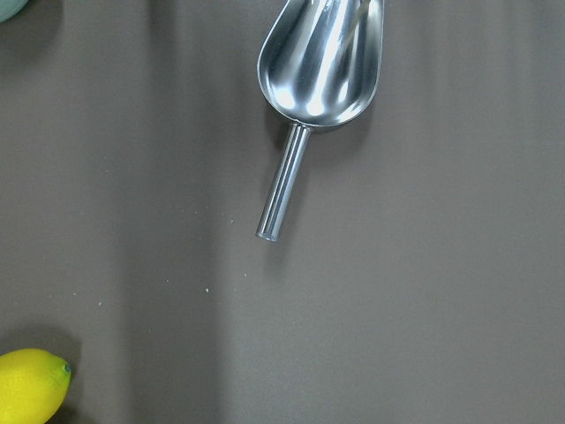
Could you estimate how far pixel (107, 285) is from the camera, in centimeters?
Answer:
around 37.4 cm
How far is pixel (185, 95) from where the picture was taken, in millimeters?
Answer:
around 371 mm
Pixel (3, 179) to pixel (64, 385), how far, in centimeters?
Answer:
around 19.1 cm
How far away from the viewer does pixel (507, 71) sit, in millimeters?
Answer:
around 374 mm
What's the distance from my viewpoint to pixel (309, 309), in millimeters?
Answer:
around 377 mm
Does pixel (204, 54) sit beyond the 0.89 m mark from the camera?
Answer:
no
